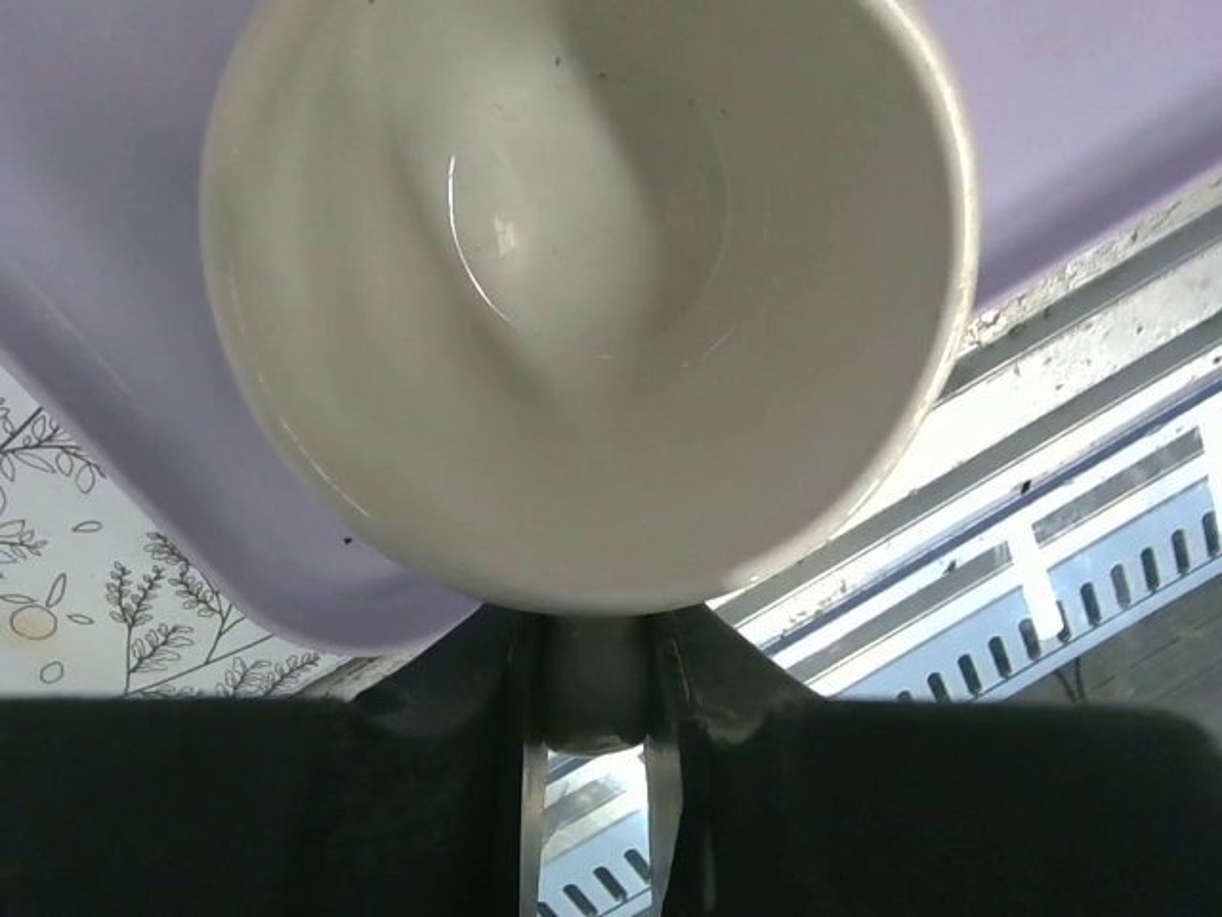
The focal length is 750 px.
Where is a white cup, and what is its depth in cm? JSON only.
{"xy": [592, 287], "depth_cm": 13.2}
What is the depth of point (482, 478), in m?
0.102
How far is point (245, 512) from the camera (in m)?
0.164
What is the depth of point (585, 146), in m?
0.123
